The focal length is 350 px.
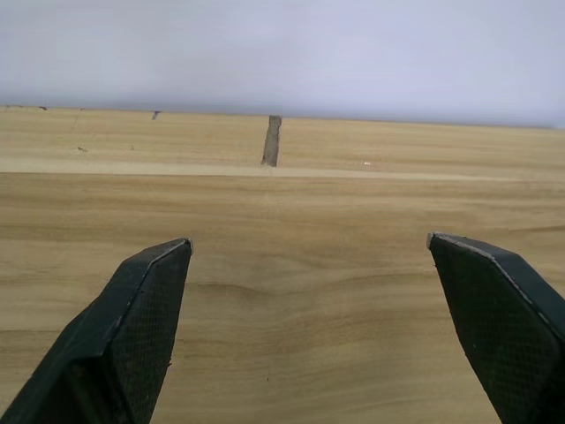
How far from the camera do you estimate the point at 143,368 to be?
68 millimetres

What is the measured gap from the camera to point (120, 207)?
16.5 centimetres

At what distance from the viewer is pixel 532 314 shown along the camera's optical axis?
0.062m

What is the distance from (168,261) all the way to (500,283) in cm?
7.3

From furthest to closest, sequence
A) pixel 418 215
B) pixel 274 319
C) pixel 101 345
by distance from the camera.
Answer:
pixel 418 215
pixel 274 319
pixel 101 345

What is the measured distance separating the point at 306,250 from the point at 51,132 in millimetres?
161

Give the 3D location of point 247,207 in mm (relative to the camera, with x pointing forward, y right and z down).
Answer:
(173, -18, -3)

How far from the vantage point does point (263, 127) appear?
219mm

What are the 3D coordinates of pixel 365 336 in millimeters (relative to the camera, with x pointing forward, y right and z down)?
(132, 31, 47)

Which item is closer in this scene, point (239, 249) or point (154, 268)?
point (154, 268)

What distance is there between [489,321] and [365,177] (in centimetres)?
12.8

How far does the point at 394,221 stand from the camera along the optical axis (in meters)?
0.174

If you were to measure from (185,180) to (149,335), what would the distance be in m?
0.122

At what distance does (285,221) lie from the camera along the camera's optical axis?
170 millimetres

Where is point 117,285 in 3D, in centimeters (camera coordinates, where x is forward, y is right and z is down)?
(7.0, -3.4, 1.5)

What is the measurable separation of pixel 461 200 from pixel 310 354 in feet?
0.395

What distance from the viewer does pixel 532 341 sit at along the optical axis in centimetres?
6.2

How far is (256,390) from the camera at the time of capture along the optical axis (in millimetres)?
120

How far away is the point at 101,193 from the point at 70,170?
0.025 metres

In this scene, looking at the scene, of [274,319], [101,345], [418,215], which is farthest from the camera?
[418,215]

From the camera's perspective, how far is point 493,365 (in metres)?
0.072

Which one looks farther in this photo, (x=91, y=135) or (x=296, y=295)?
(x=91, y=135)

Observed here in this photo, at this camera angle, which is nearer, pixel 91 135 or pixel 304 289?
pixel 304 289
